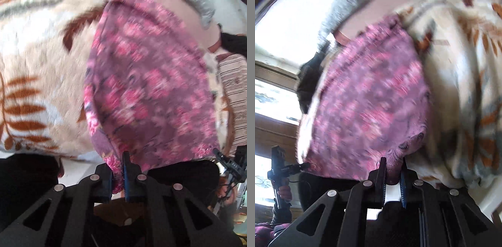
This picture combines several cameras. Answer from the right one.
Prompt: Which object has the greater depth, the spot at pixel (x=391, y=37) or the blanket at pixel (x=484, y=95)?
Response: the spot at pixel (x=391, y=37)

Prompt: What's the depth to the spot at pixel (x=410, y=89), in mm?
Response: approximately 141 millimeters

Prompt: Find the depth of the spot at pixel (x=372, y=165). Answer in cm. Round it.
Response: approximately 17 centimeters

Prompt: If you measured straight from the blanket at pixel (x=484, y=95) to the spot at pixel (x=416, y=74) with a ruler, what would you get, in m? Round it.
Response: approximately 0.09 meters

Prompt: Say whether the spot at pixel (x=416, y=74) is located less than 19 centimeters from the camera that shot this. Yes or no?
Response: yes

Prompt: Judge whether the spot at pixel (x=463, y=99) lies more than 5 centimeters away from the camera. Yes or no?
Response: yes

